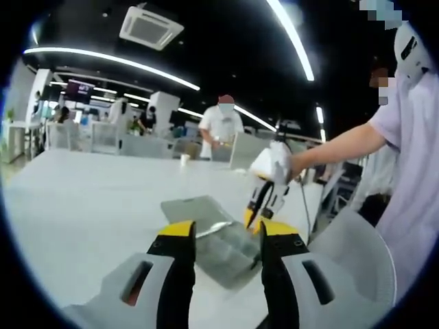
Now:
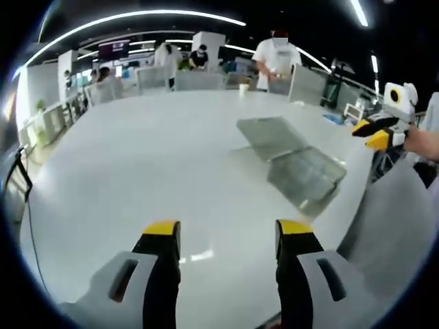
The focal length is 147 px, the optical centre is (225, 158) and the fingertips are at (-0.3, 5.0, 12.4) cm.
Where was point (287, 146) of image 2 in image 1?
[209, 225]
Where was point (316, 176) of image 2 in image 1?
[235, 254]
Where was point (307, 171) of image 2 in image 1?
[227, 249]
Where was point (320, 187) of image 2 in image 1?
[240, 264]
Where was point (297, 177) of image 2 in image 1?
[217, 256]
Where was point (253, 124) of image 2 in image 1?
[177, 205]
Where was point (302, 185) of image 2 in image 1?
[222, 263]
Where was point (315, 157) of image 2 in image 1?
[237, 235]
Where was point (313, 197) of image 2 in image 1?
[234, 273]
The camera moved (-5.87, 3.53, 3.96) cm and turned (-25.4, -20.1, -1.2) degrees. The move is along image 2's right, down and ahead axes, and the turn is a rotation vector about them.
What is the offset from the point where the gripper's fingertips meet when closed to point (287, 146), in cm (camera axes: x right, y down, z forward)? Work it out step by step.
In image 1: (209, 225)
Lens distortion: too large to triangulate
Depth by eye ≈ 31.4 cm
Right of the camera ≈ 14.2 cm
Down from the camera ≈ -2.8 cm
From the fingertips = (right, down, depth) - fingertips = (14.2, -2.8, 31.4) - (-0.3, 5.0, 12.4) = (14.5, -7.8, 19.0) cm
Between the fingers? no
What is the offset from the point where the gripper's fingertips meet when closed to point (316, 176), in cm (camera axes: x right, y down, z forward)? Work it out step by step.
In image 1: (235, 254)
Lens distortion: too large to triangulate
Depth by eye ≈ 22.2 cm
Right of the camera ≈ 16.2 cm
Down from the camera ≈ 3.2 cm
From the fingertips = (right, down, depth) - fingertips = (16.2, 3.2, 22.2) - (-0.3, 5.0, 12.4) = (16.5, -1.8, 9.8) cm
Between the fingers? no
